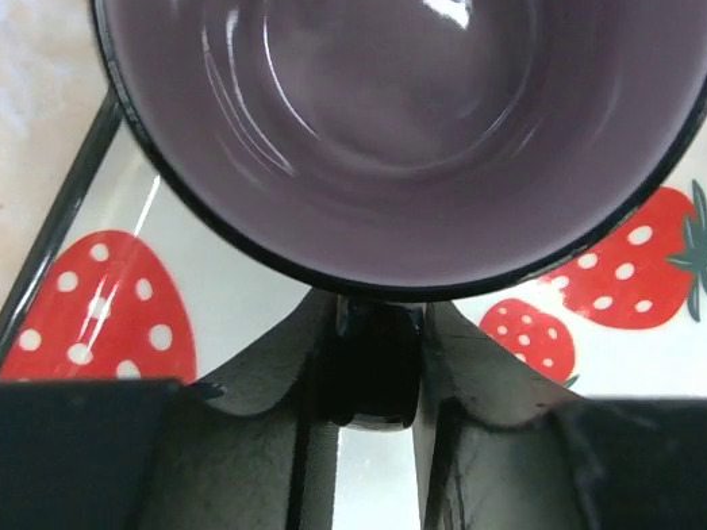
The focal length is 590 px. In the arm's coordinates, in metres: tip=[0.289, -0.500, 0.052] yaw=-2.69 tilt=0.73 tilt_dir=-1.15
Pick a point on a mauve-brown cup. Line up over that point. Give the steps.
Mauve-brown cup: pixel (417, 57)
Where the gripper would land: (377, 281)
Gap right in the image ≈ 0.009 m
Gap up in the image ≈ 0.055 m
Image right, in the arm's axes = (cos(yaw), sin(yaw)) = (cos(-2.69), sin(-2.69)) = (-0.900, -0.436)
Image up, in the arm's axes = (-sin(yaw), cos(yaw)) = (0.436, -0.900)
Move = gap right × image right + gap up × image up = 0.009 × (-0.900, -0.436) + 0.055 × (0.436, -0.900) = (0.016, -0.053) m
New position = tip + move = (0.289, -0.500) + (0.016, -0.053) = (0.305, -0.553) m
Distance to move = √(0.016² + (-0.053)²) = 0.055 m
Lined up before moving (within 0.02 m)? 0.055 ≥ 0.02, so no
